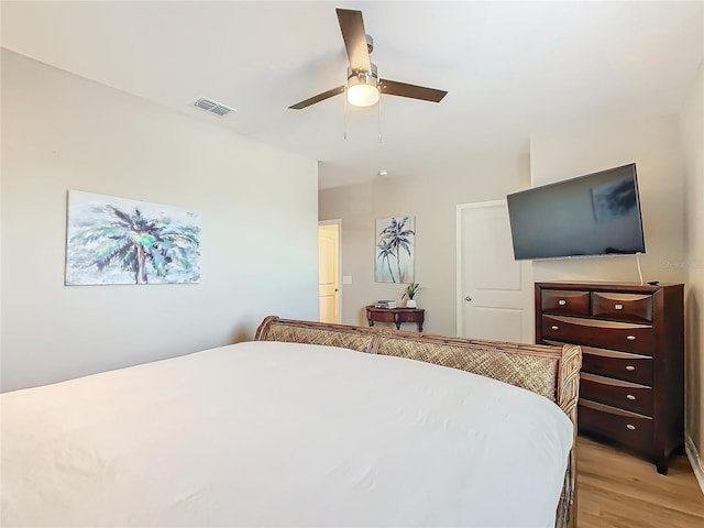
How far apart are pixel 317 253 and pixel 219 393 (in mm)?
2843

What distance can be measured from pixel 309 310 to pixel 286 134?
1.85 metres

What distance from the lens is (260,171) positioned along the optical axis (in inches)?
141

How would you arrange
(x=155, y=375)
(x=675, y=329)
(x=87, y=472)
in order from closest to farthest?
(x=87, y=472) → (x=155, y=375) → (x=675, y=329)

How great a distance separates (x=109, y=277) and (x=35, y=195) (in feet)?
2.05

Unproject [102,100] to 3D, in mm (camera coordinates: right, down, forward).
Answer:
(-1655, -1085, 2484)

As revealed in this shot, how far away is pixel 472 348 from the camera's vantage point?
190cm

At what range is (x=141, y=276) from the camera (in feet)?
8.75

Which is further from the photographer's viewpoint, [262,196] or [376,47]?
[262,196]

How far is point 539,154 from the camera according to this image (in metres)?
3.41

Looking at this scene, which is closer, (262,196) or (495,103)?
(495,103)

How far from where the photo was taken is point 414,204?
4746 mm

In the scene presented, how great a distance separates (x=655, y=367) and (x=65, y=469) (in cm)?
300

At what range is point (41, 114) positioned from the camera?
7.30 feet

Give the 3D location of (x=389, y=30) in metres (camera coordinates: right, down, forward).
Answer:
(0.19, -1.18, 1.90)

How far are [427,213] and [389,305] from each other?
123 cm

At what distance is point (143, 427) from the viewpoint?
116cm

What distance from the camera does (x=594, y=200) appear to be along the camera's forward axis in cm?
277

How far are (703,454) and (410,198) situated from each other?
3492 millimetres

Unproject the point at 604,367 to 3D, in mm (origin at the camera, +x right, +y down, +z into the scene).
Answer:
(1754, 722, 2598)

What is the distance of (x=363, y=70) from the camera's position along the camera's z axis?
6.37ft

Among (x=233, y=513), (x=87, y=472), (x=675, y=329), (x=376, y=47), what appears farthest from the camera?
(x=675, y=329)

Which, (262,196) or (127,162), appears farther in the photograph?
(262,196)
